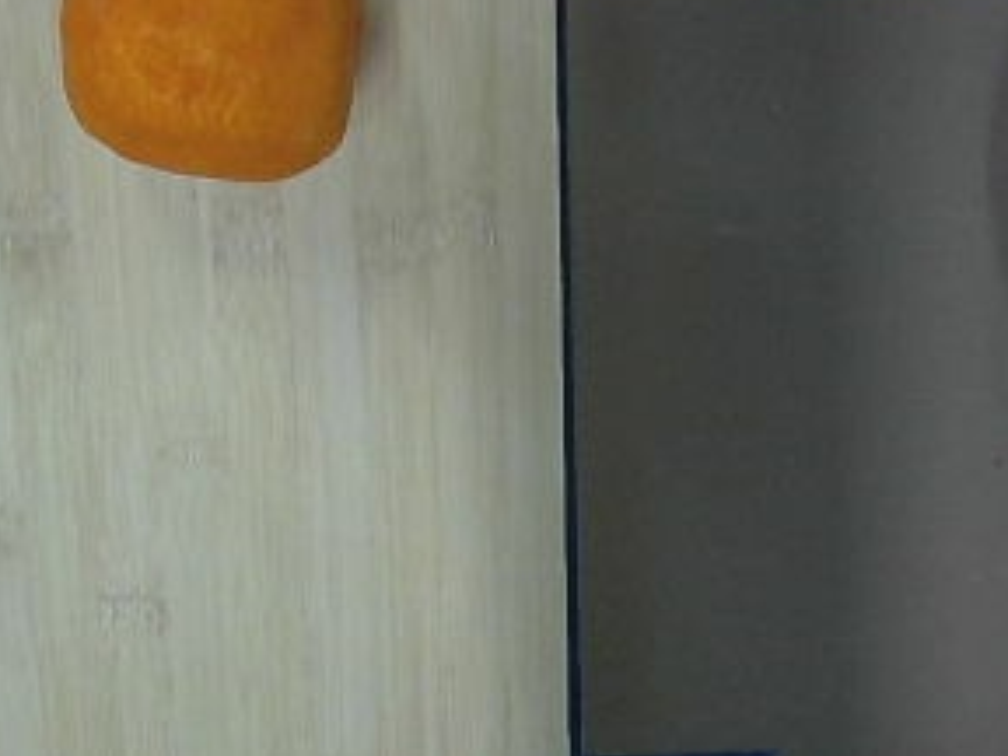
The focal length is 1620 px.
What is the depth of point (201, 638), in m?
0.47
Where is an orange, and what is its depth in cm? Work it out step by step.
Position in the image: (208, 19)
Edge pixels: (60, 3), (359, 41)
Span in the image = sqrt((359 - 60)^2 + (41 - 3)^2) = 301 px
True span: about 6.8 cm
Depth = focal length * true span / span in the image = 1620 * 6.8 / 301 = 36.6 cm
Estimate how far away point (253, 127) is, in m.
0.36
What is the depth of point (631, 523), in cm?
47.3
